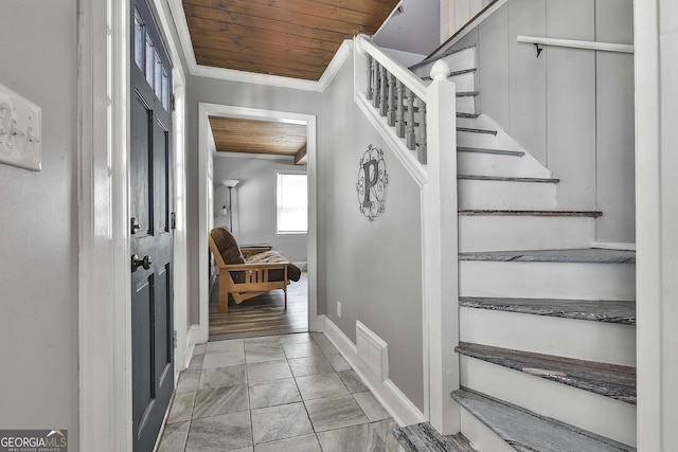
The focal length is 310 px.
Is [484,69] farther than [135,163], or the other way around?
[484,69]

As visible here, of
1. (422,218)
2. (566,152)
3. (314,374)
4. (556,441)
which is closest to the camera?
(556,441)

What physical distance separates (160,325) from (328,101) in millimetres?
2486

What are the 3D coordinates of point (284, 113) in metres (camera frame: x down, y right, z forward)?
(-1.16, -0.56, 3.24)

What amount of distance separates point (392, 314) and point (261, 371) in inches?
46.7

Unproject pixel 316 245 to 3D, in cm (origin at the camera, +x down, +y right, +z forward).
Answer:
(20, -24, 329)

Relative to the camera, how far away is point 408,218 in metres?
1.71

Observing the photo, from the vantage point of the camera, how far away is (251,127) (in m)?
4.89

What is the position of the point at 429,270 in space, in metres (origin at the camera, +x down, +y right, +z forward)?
(0.21, 0.43, 1.50)

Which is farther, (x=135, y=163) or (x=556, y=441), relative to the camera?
(x=135, y=163)

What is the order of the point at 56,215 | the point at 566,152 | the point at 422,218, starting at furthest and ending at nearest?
the point at 566,152
the point at 422,218
the point at 56,215

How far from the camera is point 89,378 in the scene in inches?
30.2

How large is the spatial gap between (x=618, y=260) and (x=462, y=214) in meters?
0.62

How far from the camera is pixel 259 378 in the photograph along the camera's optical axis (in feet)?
7.47

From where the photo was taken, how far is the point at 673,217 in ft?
2.40

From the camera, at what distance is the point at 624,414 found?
976mm

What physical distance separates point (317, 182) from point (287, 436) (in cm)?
229

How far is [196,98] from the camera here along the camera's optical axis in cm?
298

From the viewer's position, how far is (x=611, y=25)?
1697mm

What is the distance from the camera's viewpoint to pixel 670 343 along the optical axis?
737mm

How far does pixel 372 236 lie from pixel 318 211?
4.14ft

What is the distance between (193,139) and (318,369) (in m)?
2.33

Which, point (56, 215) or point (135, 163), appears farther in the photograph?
point (135, 163)
